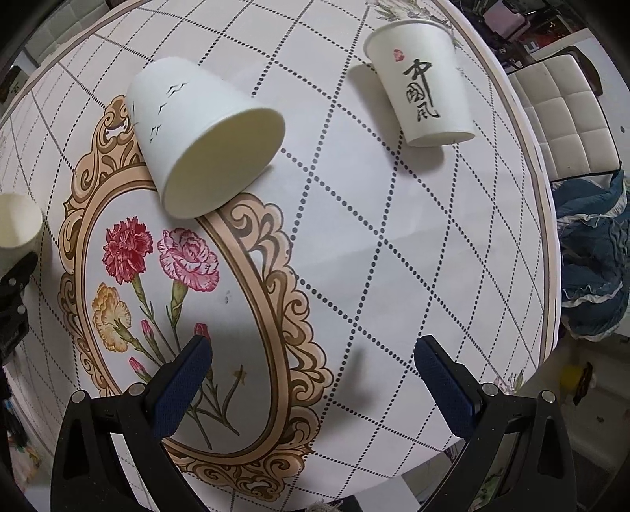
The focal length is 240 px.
pixel (267, 466) distance from viewpoint ... 0.16 meters
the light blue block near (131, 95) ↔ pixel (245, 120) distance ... no light blue block in view
